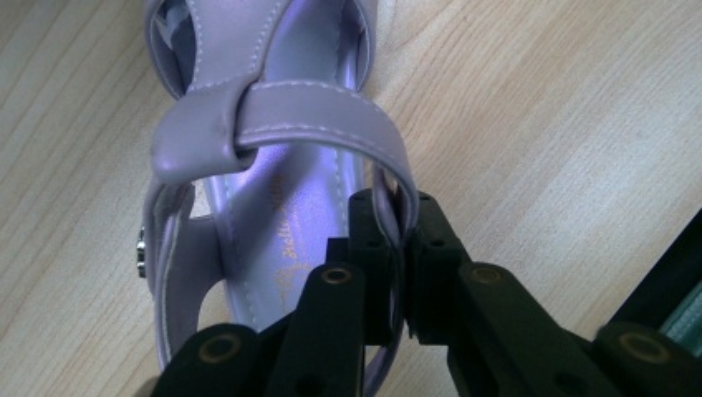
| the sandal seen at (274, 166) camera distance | 5 inches |
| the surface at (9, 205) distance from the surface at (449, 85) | 7 inches |
